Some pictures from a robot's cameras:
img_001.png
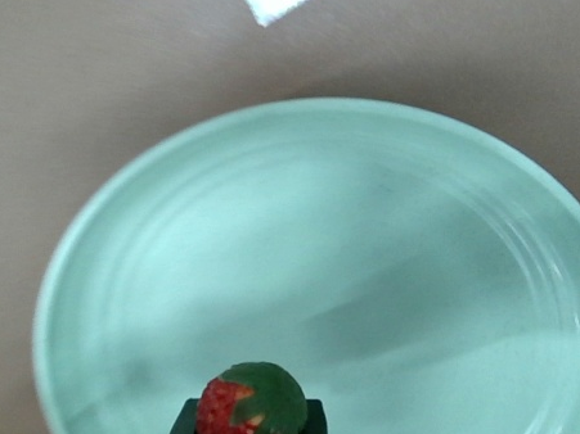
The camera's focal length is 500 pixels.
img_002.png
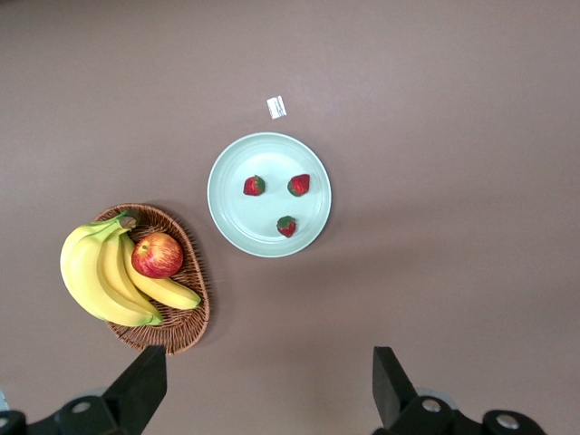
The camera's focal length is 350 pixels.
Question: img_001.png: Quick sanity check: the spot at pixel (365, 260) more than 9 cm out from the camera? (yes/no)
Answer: Yes

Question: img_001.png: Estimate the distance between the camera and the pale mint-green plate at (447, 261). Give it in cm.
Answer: 17.0 cm or so.

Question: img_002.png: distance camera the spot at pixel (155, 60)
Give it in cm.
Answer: I'd estimate 55.5 cm.

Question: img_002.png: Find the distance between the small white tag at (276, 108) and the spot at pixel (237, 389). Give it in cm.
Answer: Looks like 51.5 cm.

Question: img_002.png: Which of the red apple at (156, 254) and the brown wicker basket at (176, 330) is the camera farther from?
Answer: The farther one is the brown wicker basket.

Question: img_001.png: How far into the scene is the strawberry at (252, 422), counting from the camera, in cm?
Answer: Around 12.7 cm.

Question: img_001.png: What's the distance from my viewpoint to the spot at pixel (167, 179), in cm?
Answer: I'd say 15.8 cm.

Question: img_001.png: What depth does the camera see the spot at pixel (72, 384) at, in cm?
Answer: That's 17.3 cm.

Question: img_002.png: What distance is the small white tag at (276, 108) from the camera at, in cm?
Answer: Somewhere near 54.8 cm.

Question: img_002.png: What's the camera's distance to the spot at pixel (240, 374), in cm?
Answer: Somewhere near 65.6 cm.

